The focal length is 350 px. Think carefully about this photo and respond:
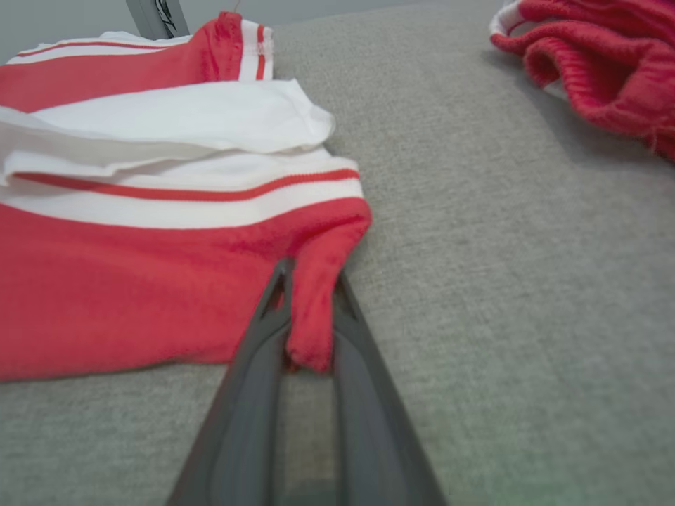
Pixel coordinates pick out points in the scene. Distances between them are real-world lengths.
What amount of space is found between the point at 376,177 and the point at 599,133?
0.273 feet

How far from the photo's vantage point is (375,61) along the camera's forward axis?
174 millimetres

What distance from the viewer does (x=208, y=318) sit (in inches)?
3.36

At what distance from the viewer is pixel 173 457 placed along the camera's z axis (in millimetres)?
71

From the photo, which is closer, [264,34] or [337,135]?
[337,135]

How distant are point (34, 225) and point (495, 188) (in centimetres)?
14.5

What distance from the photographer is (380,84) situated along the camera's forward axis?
0.157m

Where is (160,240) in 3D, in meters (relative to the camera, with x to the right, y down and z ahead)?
(-0.052, -0.004, 0.096)

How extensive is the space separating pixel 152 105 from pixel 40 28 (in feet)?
1.819

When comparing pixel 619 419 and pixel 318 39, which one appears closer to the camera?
pixel 619 419

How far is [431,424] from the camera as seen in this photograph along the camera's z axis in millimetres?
74

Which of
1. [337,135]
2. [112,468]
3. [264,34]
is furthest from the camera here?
[264,34]

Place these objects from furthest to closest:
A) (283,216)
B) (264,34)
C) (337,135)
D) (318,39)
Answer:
(318,39)
(264,34)
(337,135)
(283,216)

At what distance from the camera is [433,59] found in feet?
0.563

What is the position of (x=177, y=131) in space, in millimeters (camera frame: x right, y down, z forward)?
(-54, -41, 111)

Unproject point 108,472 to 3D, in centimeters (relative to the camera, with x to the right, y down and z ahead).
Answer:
(-5.0, 4.8, 7.0)

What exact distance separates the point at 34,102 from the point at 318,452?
0.643 ft

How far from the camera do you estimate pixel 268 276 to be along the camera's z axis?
93 mm

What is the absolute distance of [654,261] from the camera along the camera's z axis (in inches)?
3.74

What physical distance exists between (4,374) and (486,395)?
0.386 feet

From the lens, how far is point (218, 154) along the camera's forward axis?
11.0 cm

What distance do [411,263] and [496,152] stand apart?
0.058 metres

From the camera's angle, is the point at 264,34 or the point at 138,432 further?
the point at 264,34
